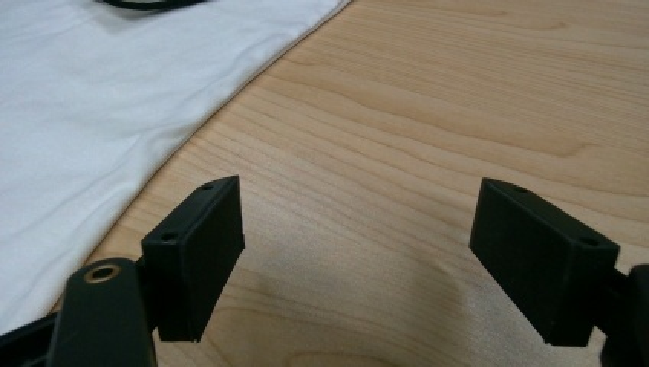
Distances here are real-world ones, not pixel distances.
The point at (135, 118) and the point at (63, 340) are 129 mm apart.
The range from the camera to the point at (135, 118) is 153 mm.
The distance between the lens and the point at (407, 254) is 115 mm.
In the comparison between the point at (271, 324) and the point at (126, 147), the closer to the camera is the point at (271, 324).
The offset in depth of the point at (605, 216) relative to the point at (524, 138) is -23 mm.
